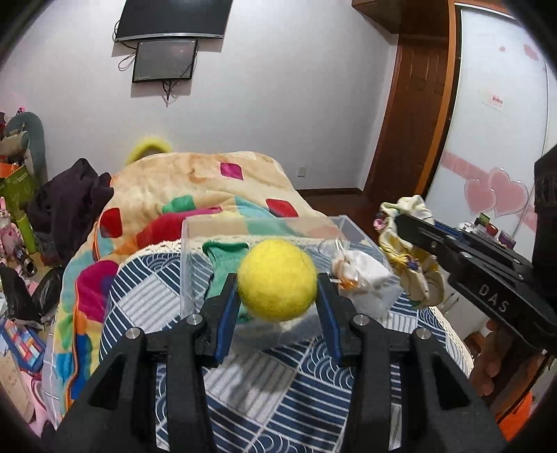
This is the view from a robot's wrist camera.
Input: What's the distance from my viewpoint to the yellow ball located at (277, 274)? Report lengths in inches. Digits only.
Output: 4.1
Input: How far is the colourful blanket located at (178, 186) from where the picture was taken? Report lengths in inches. Digits only.
Output: 24.2
Input: What's the distance to the green knitted sock located at (225, 257) from the camera position? Report lengths in inches. Digits only.
Output: 8.7
Input: 1 inch wide hole, the yellow ball located at (277, 274) pass or not
(Y/N)
Output: N
